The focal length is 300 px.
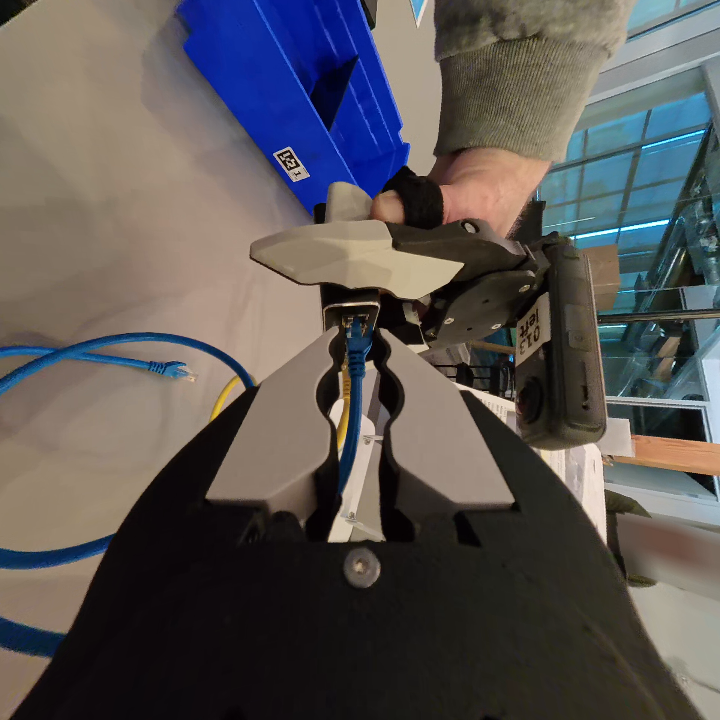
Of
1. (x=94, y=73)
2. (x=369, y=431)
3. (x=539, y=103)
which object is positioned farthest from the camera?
(x=369, y=431)

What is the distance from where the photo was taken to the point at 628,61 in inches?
139.85

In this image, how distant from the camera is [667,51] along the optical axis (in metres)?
3.356

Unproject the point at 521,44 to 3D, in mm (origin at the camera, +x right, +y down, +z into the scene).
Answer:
(82, -160, 153)

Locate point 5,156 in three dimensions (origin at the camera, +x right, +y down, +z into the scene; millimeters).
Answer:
(-233, -133, 198)

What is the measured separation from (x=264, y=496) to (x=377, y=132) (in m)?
0.602

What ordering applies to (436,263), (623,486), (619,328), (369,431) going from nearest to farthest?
1. (436,263)
2. (369,431)
3. (623,486)
4. (619,328)

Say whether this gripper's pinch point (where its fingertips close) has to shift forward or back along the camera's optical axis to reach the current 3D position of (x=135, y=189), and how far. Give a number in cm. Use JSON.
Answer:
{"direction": "forward", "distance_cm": 10.9}

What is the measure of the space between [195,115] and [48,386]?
28.7 centimetres

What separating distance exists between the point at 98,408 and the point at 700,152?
21.263ft

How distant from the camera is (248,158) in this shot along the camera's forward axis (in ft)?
1.177

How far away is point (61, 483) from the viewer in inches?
8.74

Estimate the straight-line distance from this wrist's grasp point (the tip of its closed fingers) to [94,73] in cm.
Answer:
30.8

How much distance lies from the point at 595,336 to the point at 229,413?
6.60 inches

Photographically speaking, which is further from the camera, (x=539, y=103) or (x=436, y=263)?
(x=539, y=103)

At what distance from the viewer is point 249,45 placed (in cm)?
27.1

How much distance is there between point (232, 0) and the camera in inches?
9.68

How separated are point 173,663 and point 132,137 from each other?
36.0cm

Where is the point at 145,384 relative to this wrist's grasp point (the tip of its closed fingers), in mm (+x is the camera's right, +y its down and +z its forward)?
(-191, 37, 117)

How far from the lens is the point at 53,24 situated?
0.217 metres

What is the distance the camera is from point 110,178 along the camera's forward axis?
0.806 feet

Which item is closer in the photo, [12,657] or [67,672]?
[67,672]

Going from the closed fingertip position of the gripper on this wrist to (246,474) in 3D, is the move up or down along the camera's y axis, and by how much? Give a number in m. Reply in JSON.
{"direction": "down", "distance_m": 0.041}

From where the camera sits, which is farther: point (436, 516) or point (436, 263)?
point (436, 263)

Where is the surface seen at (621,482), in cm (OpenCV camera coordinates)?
(276.0, 128.8, 318.7)

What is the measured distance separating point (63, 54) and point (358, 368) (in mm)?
325

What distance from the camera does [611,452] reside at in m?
1.398
